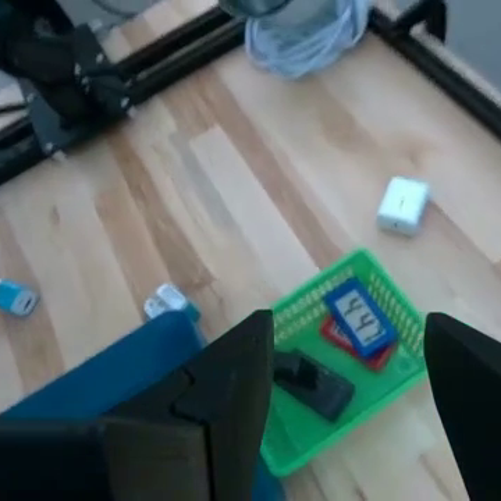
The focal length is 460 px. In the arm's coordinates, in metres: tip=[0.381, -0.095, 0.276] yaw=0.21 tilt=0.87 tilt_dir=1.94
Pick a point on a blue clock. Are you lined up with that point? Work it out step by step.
Blue clock: pixel (359, 316)
Spot straight below the gripper: (393, 448)
Gap right in the picture ≈ -0.018 m
Gap up in the picture ≈ 0.099 m
Picture right, in the arm's axes = (cos(yaw), sin(yaw)) = (cos(0.21), sin(0.21)) = (0.978, 0.208)
Picture up, in the arm's axes = (-sin(yaw), cos(yaw)) = (-0.208, 0.978)
Move = gap right × picture right + gap up × picture up = -0.018 × (0.978, 0.208) + 0.099 × (-0.208, 0.978) = (-0.038, 0.093) m
Target = tip + move = (0.381, -0.095) + (-0.038, 0.093) = (0.343, -0.002) m
Length of the move = √((-0.038)² + 0.093²) = 0.100 m
Lined up (within 0.02 m)? 0.100 ≥ 0.02, so no
